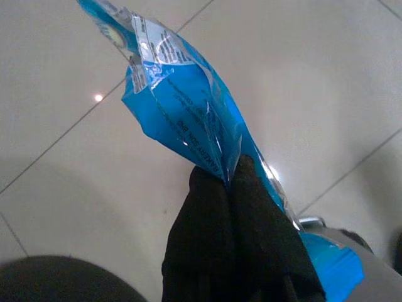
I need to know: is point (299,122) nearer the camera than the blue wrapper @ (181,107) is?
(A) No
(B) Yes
A
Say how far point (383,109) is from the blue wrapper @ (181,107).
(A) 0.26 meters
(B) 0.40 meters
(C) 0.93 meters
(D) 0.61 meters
D
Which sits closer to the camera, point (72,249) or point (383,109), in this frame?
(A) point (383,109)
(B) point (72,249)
A
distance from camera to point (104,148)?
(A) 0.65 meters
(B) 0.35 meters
A
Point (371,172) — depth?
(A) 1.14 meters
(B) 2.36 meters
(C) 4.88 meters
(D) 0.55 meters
D
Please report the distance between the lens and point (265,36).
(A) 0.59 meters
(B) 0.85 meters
A
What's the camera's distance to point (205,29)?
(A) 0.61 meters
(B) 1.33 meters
A
